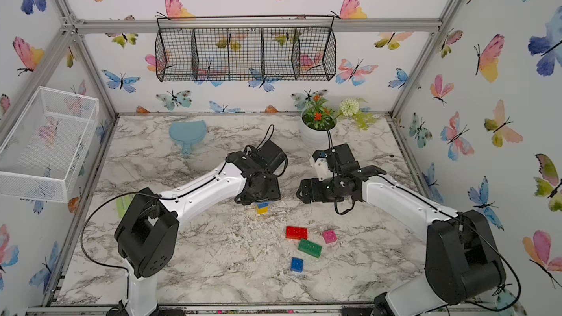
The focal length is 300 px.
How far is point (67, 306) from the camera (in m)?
0.793
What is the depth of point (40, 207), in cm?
84.9
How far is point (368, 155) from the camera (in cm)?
110.6
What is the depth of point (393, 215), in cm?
57.1
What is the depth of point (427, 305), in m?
0.543
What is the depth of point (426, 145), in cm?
108.3
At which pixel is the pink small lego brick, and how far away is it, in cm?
(329, 236), 88.6 cm
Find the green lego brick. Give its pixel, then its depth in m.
(313, 249), 0.864 m
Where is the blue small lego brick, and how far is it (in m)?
(296, 265), 0.837 m
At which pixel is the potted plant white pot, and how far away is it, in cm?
(318, 121), 101.6 cm
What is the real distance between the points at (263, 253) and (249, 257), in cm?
4.5
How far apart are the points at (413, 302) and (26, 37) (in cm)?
109.3
